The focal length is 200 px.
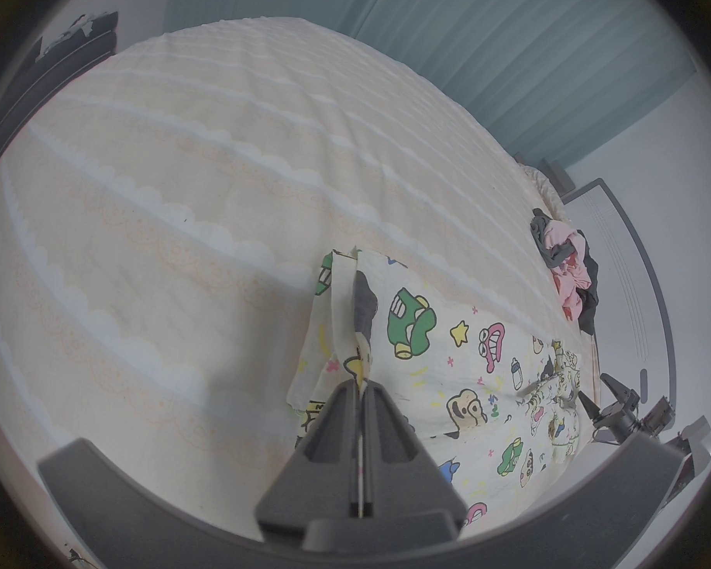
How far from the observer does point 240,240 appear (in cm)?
10.9

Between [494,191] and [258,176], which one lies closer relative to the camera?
[258,176]

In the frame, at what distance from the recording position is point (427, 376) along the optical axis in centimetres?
12.3

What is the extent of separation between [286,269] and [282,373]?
5.9 centimetres

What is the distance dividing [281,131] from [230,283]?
15.0 cm

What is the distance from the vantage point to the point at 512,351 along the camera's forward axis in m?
0.187

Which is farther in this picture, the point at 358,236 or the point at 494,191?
the point at 494,191

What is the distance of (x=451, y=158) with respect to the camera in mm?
304

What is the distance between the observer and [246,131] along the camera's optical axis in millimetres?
134

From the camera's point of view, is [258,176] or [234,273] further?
[258,176]

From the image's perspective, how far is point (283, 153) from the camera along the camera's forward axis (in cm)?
14.3

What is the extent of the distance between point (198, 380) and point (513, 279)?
365mm

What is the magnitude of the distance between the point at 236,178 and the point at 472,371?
0.791ft

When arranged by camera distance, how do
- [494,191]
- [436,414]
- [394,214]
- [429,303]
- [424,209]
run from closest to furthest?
[436,414]
[429,303]
[394,214]
[424,209]
[494,191]

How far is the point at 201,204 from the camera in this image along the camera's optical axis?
103 millimetres

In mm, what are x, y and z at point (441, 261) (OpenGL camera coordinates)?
(83, 23, -185)

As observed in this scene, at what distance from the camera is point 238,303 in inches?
3.90

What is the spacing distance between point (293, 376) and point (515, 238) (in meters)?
0.431

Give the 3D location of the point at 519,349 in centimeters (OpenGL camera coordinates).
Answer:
(19.8, -7.9, -19.4)

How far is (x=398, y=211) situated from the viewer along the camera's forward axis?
18.0 cm

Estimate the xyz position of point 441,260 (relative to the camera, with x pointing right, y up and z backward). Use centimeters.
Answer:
(8.4, 2.3, -18.5)

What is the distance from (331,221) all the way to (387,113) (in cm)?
26.5

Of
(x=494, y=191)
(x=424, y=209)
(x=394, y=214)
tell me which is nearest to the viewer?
(x=394, y=214)
